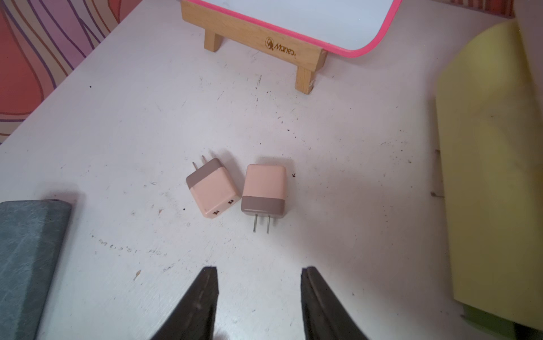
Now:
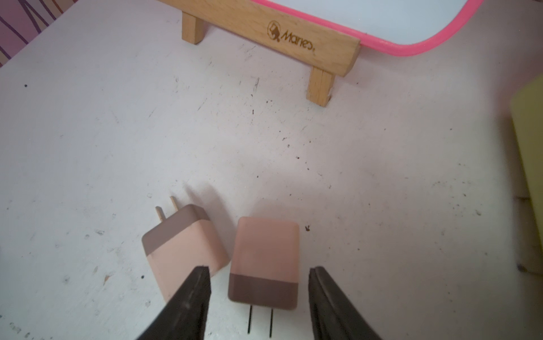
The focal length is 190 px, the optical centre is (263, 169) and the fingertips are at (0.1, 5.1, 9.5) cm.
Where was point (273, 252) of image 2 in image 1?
[269, 183]
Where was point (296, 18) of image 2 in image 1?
[283, 35]
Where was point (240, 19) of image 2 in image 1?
[247, 36]
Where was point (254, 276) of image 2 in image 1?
[257, 196]
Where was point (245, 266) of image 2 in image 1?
[252, 191]
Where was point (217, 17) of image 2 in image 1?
[231, 34]
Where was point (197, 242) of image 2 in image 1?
[221, 179]
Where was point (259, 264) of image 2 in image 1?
[260, 189]
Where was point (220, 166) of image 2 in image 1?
[234, 137]
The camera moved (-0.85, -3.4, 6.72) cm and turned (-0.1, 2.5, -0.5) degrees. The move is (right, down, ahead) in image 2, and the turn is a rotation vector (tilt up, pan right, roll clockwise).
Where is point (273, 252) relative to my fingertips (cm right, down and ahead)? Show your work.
In image 1: (269, 183)
Lens distortion: small
With the camera's turn undone = (269, 183) rotated by (0.1, -2.5, 0.5) degrees = (261, 183)
Parallax in y = 183 - 252 = -69 px
Pixels from centre = 183 - 169 = 14 px
Depth = (focal length · move down - pixels from centre · move ahead) / parallax = (190 · (-3.4) - 14 · 6.72) / (-69) = (-646 - 94.08) / (-69) = -740.08 / (-69) = 10.7 cm
Right of the camera ≈ 0.6 cm
Down from the camera ≈ 4.4 cm
Offset = (right, down, depth) - fingertips = (0.6, 4.4, 10.7) - (0.1, 5.1, 9.5) = (0.5, -0.7, 1.2) cm
If I closed now, would that point be between the fingertips? maybe
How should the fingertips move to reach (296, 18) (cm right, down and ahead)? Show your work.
In image 1: (283, 35)
Lens distortion: small
With the camera's turn undone = (283, 35) rotated by (0.1, -2.5, 0.5) degrees = (276, 35)
Parallax in x = 276 - 296 = -20 px
Pixels from centre = 276 - 263 = 13 px
Depth = (focal length · move right - pixels from centre · move ahead) / parallax = (190 · (-0.85) - 13 · 6.72) / (-20) = (-161.5 - 87.36) / (-20) = -248.86 / (-20) = 12.4 cm
Right of the camera ≈ 2.2 cm
Down from the camera ≈ -9.2 cm
Offset = (right, down, depth) - fingertips = (2.2, -9.2, 12.4) - (0.1, 5.1, 9.5) = (2.1, -14.3, 2.9) cm
If I closed now, would that point be between the fingertips? no
